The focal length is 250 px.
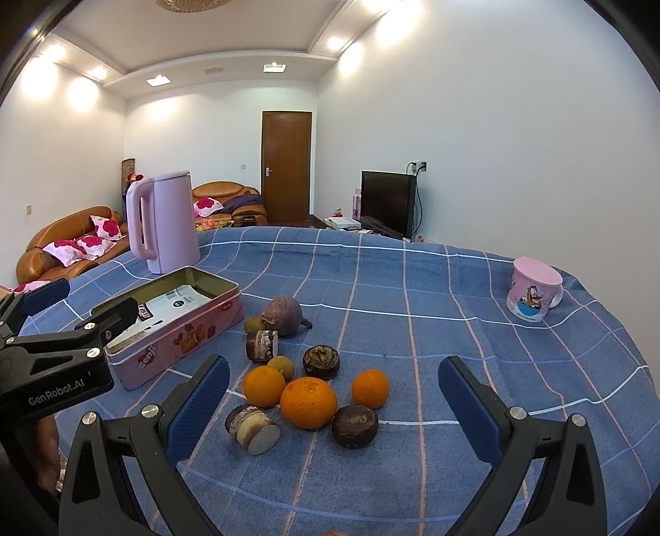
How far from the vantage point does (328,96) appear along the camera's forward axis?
10.193ft

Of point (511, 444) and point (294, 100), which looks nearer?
point (511, 444)

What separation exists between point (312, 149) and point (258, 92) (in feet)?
4.901

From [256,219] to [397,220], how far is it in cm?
212.8

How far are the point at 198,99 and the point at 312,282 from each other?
4609 millimetres

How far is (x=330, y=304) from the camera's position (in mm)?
377

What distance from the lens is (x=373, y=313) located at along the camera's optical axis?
14.07 inches

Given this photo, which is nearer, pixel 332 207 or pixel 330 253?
pixel 330 253

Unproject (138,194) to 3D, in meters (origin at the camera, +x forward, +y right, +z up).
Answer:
(0.353, -0.366, 0.169)

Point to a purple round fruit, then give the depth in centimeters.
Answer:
(284, 316), 28.4 centimeters

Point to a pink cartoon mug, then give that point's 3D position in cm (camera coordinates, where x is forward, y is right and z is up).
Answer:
(534,297), at (31.6, 32.8, -2.2)

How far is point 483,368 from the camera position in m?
0.243

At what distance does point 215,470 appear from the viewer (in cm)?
13.7

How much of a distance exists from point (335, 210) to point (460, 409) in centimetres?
345.3

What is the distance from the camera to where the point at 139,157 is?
3004 mm

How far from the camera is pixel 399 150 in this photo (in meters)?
1.810

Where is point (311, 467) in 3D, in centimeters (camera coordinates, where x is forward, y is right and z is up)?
(15.1, -1.6, -13.6)

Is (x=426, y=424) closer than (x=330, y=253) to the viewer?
Yes

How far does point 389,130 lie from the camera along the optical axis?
74.19 inches
